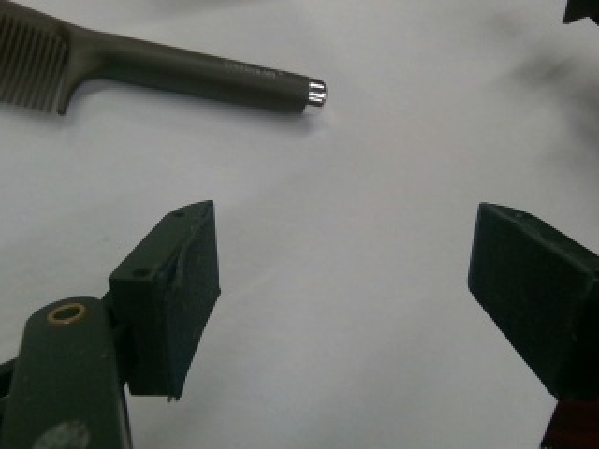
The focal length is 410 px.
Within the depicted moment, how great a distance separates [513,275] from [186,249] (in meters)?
0.07

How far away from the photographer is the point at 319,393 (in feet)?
0.51

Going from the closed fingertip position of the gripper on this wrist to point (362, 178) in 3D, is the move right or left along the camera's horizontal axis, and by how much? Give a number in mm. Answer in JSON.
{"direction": "right", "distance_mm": 22}

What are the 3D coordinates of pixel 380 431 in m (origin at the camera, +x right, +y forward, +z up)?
(0.032, 0.159, -0.082)

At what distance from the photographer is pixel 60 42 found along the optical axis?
0.559 feet

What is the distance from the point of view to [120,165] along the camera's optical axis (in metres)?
0.17

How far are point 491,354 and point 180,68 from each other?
20.1cm

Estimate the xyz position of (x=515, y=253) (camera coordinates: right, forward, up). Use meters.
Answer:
(0.047, 0.088, -0.006)

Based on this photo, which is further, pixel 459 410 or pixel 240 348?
pixel 459 410

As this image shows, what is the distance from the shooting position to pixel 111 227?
154 mm

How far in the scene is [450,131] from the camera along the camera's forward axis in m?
0.27

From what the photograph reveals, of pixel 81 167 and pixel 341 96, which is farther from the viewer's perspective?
pixel 341 96

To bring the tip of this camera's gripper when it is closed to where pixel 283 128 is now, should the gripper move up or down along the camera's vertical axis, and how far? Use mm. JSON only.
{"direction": "up", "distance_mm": 52}

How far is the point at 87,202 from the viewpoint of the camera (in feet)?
0.51

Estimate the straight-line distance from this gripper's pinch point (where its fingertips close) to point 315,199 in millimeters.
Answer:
88

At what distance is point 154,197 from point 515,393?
7.46 inches

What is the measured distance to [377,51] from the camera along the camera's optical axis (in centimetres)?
27.5

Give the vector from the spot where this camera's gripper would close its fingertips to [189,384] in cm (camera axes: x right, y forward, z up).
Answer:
(-4.9, 2.9, -5.3)

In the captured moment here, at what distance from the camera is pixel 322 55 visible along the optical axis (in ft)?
0.82

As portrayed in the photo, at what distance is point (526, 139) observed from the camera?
0.986ft

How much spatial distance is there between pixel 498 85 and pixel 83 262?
319 mm

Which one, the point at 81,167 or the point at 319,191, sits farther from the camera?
the point at 319,191

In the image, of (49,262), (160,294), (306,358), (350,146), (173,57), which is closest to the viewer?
(160,294)

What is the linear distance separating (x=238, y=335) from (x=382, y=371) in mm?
64

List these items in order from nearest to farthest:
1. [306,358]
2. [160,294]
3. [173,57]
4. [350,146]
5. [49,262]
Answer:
[160,294] → [49,262] → [306,358] → [173,57] → [350,146]

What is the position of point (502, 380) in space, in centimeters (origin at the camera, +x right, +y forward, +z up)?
(9.8, 19.3, -7.5)

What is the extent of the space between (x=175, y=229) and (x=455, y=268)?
170 millimetres
